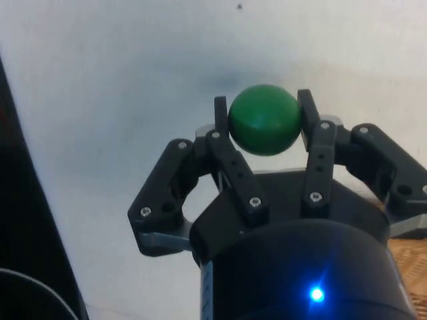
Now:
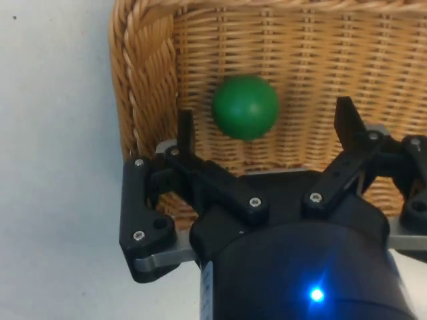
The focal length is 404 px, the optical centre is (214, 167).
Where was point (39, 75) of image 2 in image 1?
hidden
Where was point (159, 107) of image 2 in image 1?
hidden
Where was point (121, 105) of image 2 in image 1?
hidden
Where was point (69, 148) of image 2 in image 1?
hidden
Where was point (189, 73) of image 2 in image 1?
hidden
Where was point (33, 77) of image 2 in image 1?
hidden
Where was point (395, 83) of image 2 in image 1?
out of view
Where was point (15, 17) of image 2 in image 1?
hidden
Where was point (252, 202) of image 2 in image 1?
moved
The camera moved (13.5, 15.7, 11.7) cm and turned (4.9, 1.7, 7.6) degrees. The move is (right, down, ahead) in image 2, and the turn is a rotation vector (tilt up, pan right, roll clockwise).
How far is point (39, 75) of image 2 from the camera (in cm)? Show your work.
Match in image 1: hidden, so can't triangulate
Estimated depth ~ 29.3 cm
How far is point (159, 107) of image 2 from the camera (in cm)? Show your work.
Match in image 1: hidden, so can't triangulate
Estimated depth ~ 26.7 cm
